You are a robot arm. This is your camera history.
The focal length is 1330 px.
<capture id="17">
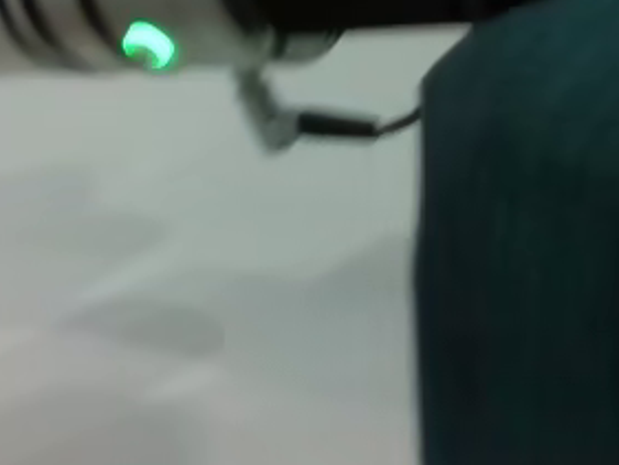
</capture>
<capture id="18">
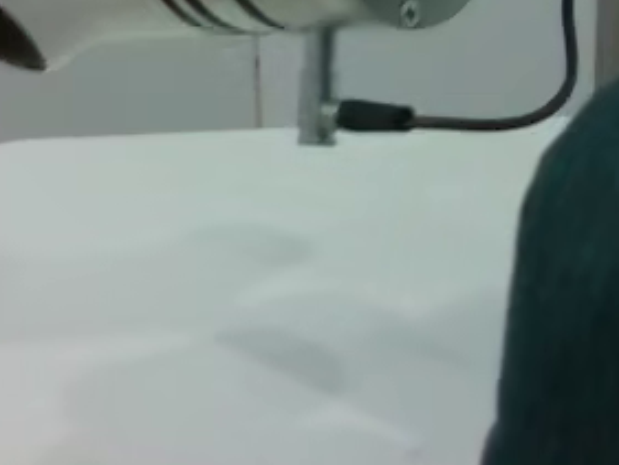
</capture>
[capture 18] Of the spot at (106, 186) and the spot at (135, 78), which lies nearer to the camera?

The spot at (106, 186).

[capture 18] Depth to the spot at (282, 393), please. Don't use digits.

Four hundred fifty-three millimetres.

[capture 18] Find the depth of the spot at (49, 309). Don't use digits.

Five hundred nineteen millimetres.

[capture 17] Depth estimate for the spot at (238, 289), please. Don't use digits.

Four hundred ninety-two millimetres.

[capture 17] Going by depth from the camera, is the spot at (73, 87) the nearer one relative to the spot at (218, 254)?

No.

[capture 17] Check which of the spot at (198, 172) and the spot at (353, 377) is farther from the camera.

The spot at (198, 172).

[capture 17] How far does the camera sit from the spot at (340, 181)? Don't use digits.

Five hundred fifty-six millimetres.

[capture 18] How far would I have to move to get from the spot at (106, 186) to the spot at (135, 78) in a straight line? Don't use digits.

Five hundred eighty-three millimetres.

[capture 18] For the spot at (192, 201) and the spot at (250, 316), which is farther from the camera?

The spot at (192, 201).

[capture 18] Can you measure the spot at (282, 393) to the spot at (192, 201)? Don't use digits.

One hundred seventy-two millimetres.

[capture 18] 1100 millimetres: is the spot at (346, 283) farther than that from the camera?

No.

